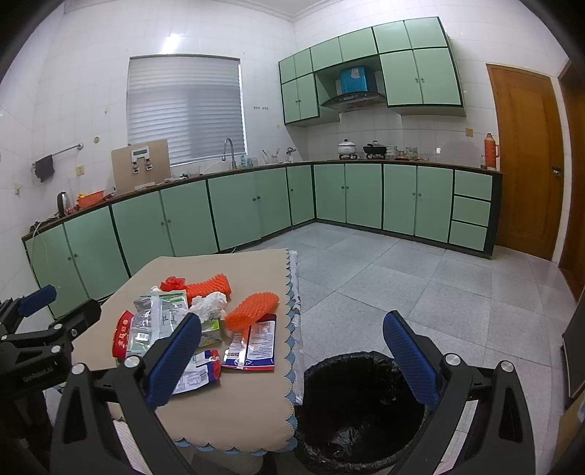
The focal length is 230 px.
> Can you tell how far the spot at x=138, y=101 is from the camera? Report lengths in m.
1.501 m.
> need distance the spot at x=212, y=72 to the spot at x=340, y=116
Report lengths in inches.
70.4 in.
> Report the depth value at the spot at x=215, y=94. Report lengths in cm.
207.5 cm.
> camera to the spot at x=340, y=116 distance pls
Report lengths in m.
2.643 m.
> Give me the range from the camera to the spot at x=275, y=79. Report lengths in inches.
99.3 in.
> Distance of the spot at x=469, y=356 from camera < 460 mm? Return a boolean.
False
